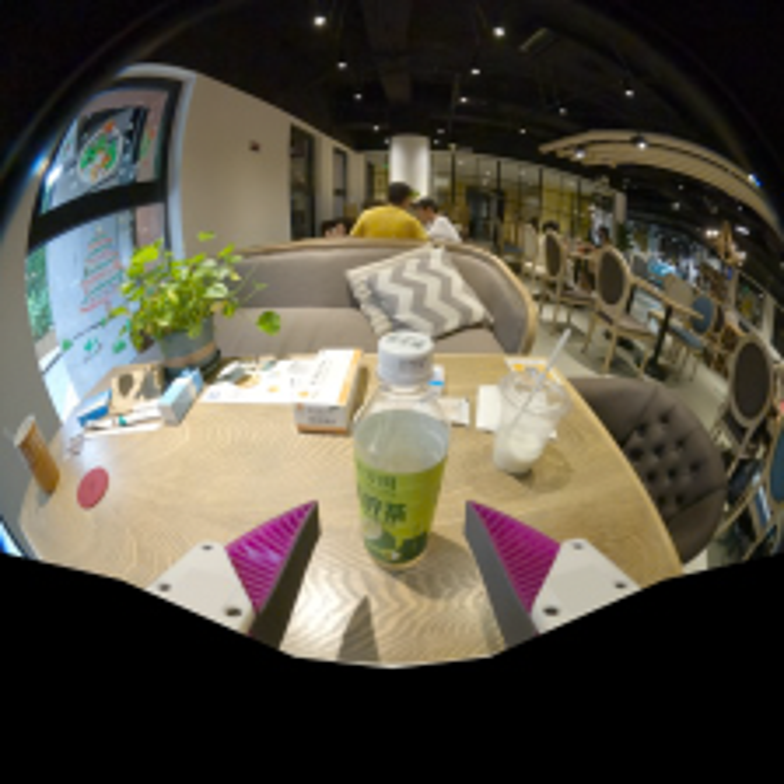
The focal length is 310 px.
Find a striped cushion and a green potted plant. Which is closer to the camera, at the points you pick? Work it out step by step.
Striped cushion: pixel (421, 295), depth ≈ 118.8 cm
Green potted plant: pixel (173, 302), depth ≈ 40.7 cm
Comparison: 40.7 < 118.8
Answer: green potted plant
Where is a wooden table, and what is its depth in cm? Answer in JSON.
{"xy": [211, 491], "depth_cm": 31.7}
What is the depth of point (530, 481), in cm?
34.8
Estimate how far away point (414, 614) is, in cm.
21.7
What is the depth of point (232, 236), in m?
1.950
